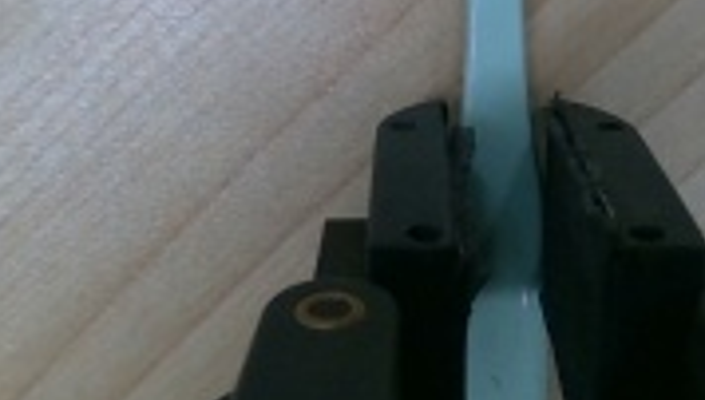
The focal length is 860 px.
Q1. What's the camera's distance to the spot at pixel <239, 17>? In meters, please. Use a full sentence.
A1. From where the picture was taken, the spot at pixel <239, 17> is about 0.108 m away.

Q2. Looking at this photo, what's the depth of the spot at pixel <635, 196>? In meters, please. Use a full sentence.
A2. The spot at pixel <635, 196> has a depth from the camera of 0.076 m.

Q3. Depth reading at the spot at pixel <299, 41>? In meters, please. Use a full sentence.
A3. The spot at pixel <299, 41> is at a depth of 0.108 m.

Q4. depth from camera for the spot at pixel <136, 318>
In meters, please. Use a full sentence.
A4. From the lens, the spot at pixel <136, 318> is about 0.122 m away.

